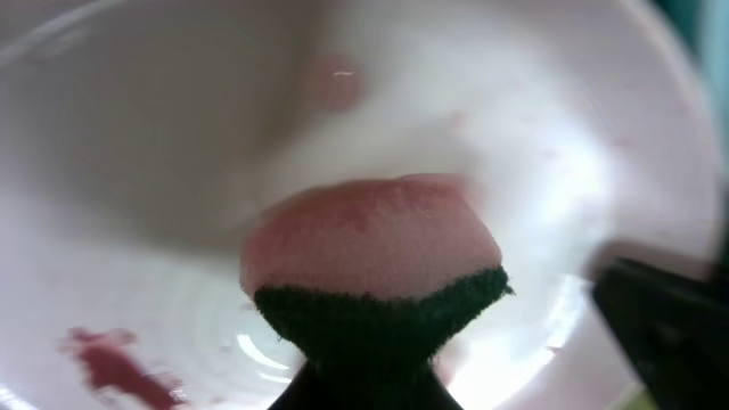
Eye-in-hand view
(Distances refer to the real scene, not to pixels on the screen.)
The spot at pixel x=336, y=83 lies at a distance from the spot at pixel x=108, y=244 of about 2.3 in.
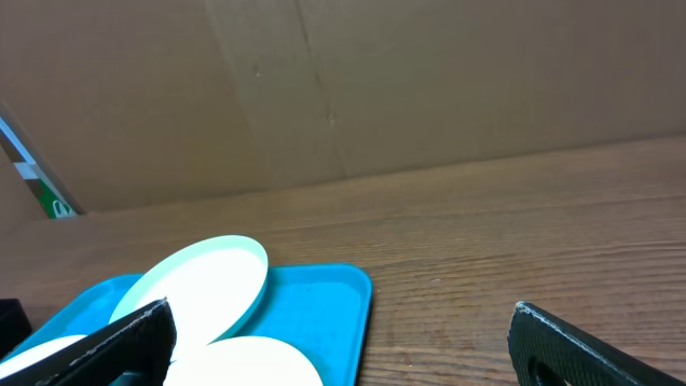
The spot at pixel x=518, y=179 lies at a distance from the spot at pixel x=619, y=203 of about 4.9 in.
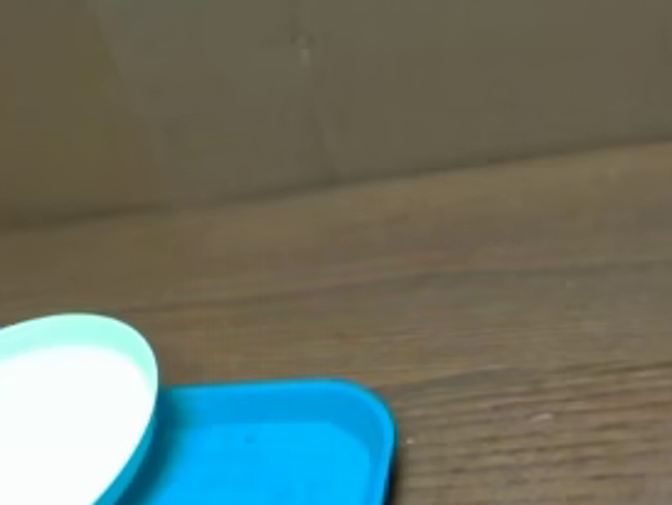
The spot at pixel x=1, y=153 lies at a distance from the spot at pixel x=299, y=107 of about 11.4 in.
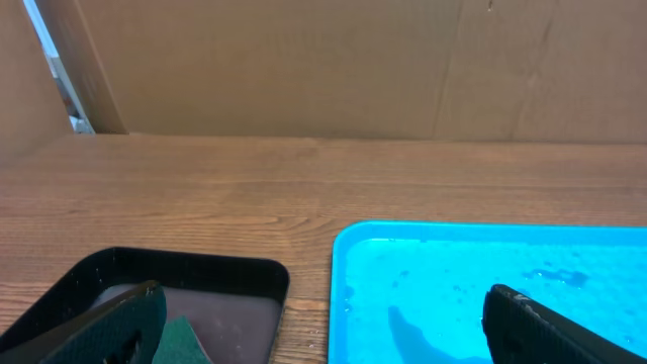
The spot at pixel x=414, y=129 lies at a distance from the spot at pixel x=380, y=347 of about 17.1 in.
